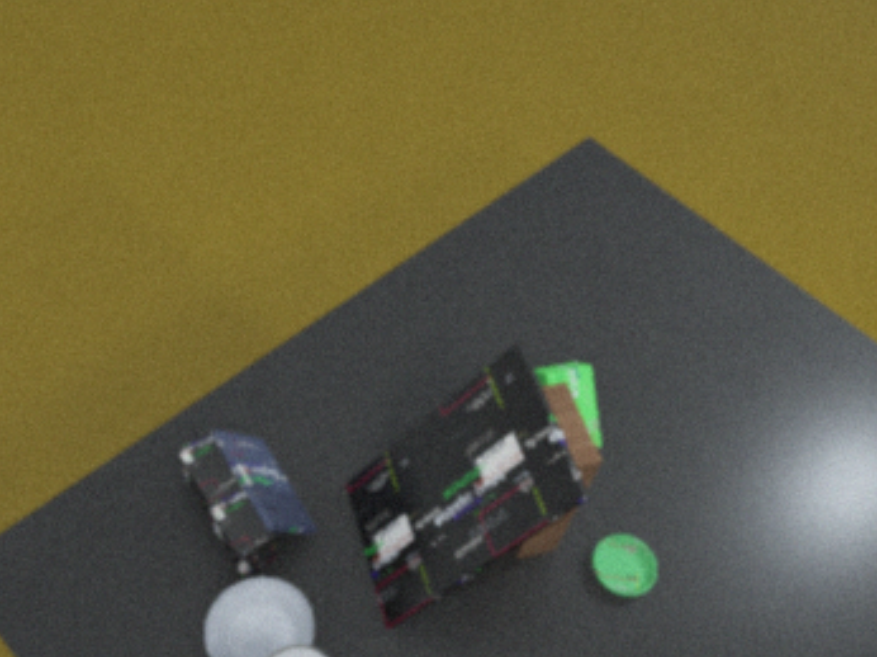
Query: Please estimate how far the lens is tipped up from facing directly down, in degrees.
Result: 37
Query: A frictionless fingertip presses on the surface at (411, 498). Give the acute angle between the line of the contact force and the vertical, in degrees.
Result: 53
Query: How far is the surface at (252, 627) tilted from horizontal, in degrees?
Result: 0
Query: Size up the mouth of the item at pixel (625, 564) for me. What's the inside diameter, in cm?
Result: 6
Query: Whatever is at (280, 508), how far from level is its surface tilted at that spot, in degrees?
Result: 51
